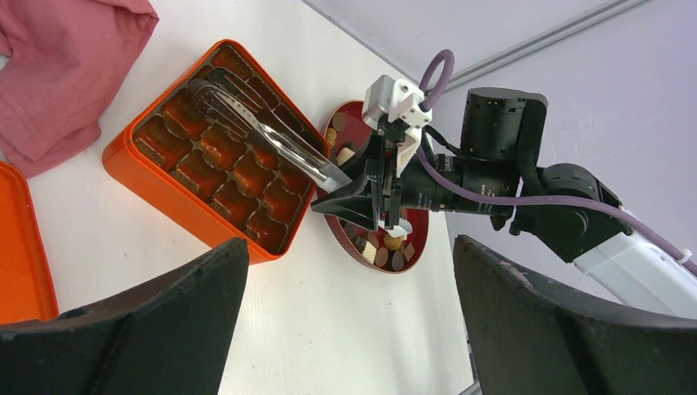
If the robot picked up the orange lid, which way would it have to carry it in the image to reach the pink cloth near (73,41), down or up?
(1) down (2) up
(2)
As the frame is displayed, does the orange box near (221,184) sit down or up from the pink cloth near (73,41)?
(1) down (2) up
(1)
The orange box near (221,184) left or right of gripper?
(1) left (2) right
(1)
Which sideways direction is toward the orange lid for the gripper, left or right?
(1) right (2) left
(2)
